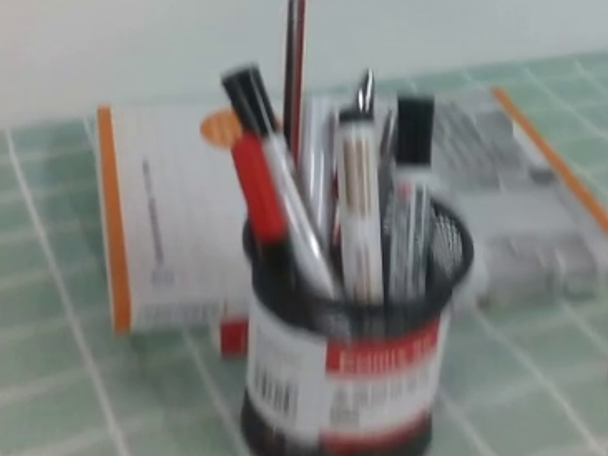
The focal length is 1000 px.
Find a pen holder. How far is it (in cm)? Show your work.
Position in the image: (341, 373)
Opposite edges: (250, 340), (445, 342)
Apparent size = √((445 − 250)² + (342 − 340)²) = 195 px
Real size ≈ 7.7 cm
Distance from the camera = focal length × real size ÷ apparent size = 1000 × 7.7 ÷ 195 = 39.5 cm
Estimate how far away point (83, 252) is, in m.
0.54
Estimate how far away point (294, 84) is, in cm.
41.9
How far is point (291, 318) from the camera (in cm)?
38.0
